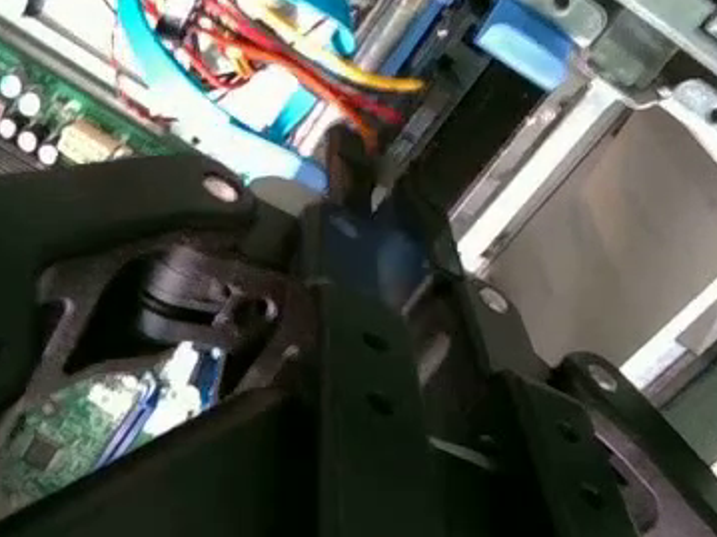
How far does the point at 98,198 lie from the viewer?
96 millimetres

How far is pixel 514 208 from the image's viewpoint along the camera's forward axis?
16.4 cm

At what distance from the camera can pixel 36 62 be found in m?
0.31

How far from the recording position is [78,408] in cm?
39.0

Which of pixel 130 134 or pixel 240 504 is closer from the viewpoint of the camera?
pixel 240 504

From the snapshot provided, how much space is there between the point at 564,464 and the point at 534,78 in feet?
0.25

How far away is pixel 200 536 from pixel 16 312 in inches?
1.07

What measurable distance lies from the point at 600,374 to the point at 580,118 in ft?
0.18

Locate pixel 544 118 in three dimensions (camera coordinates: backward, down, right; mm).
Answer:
(-156, -30, 36)

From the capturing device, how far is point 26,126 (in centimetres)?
31.0

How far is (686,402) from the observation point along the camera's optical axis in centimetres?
16.0

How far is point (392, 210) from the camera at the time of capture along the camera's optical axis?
139 millimetres

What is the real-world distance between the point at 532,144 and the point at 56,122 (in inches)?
8.68

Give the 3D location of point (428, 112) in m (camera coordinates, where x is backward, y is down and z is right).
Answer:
(-0.157, -0.031, 0.014)

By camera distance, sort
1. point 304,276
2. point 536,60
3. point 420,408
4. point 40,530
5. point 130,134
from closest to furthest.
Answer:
point 40,530, point 420,408, point 304,276, point 536,60, point 130,134

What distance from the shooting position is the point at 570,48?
0.471 feet

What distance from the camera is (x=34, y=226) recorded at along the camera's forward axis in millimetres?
86

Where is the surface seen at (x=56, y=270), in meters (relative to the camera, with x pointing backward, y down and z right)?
(-0.085, 0.000, -0.033)

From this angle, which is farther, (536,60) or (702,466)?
(536,60)

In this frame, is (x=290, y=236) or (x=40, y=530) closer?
(x=40, y=530)

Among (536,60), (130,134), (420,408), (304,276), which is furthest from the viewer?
(130,134)

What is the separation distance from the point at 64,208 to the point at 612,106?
106mm

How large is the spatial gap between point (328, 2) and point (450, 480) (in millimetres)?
136
